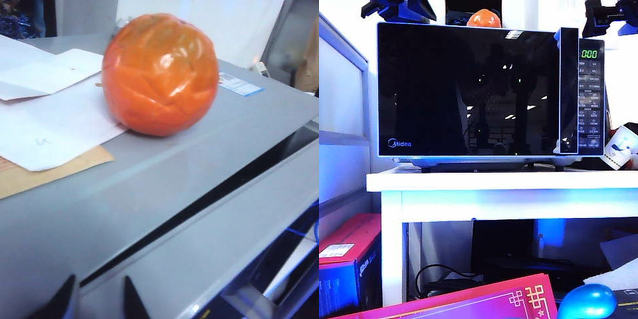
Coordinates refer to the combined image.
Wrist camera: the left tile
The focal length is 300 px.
Where does the orange at (161, 73) sit laterally compared with the fingertips? Round it.
=> Lining my fingers up with the orange at (161, 73) takes a sideways move of 1 inch to the right.
Quick check: fingertips to the orange at (161, 73), along the approach axis, how far? Round it.
=> Looking down the gripper's axis, the fingertips are behind the orange at (161, 73) by 4 inches.
